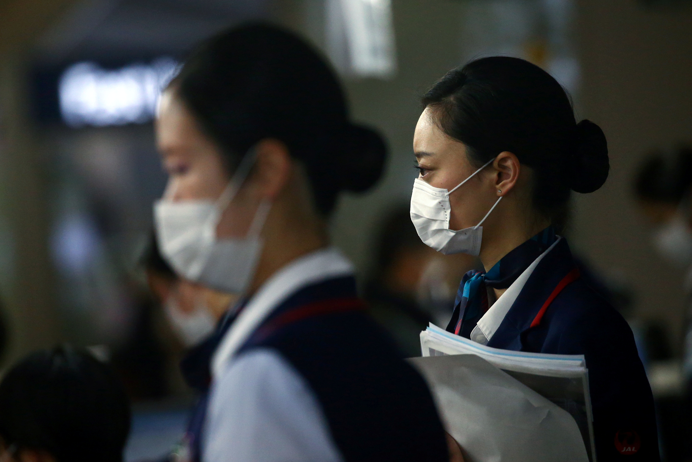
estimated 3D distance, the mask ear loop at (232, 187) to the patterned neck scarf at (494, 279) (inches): 11.4
